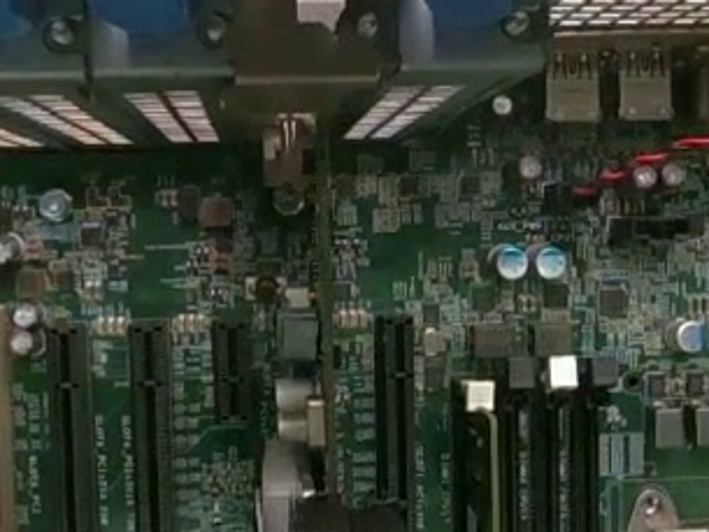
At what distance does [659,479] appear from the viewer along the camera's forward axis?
242 millimetres

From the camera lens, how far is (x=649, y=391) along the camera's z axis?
0.24 meters

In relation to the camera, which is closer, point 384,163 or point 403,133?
point 403,133

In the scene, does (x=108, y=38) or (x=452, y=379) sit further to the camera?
(x=452, y=379)

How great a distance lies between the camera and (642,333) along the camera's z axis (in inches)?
9.48

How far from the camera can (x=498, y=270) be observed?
232mm

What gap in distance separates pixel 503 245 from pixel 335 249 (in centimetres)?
4.3

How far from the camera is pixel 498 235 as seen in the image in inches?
9.30

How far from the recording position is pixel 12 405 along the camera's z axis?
0.734 ft

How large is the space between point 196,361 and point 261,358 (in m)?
0.02

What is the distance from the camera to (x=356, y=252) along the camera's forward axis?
0.763ft

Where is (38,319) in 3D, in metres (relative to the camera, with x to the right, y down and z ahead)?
(-0.078, 0.013, 0.222)

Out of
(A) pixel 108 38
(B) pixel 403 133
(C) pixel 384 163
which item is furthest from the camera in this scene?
(C) pixel 384 163

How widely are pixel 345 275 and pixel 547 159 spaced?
0.06m

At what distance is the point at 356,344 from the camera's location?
0.23 metres

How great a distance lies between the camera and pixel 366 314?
0.23 meters

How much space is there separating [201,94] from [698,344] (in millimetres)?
155

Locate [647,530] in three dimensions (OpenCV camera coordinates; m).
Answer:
(0.076, 0.069, 0.242)

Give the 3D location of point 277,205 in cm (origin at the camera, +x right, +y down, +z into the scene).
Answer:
(-1.9, -1.5, 22.9)

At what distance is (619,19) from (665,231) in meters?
0.06

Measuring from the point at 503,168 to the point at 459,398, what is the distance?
0.196 feet

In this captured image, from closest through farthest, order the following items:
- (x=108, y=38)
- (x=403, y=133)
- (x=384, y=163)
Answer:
(x=108, y=38) → (x=403, y=133) → (x=384, y=163)

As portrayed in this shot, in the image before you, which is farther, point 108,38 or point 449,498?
point 449,498
